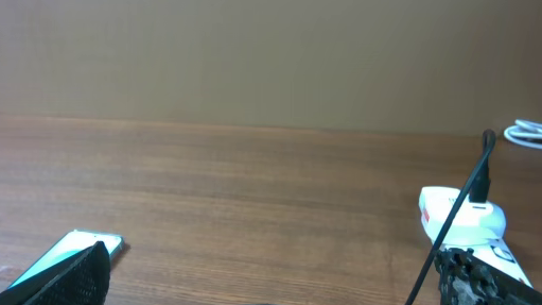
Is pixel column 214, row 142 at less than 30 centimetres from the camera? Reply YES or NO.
NO.
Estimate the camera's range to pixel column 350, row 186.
Roughly 46.3 centimetres.
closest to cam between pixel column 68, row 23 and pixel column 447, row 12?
Pixel column 447, row 12.
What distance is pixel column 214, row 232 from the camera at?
Roughly 38.7 centimetres.
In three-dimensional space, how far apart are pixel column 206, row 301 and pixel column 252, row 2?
Roughly 44.7 centimetres.
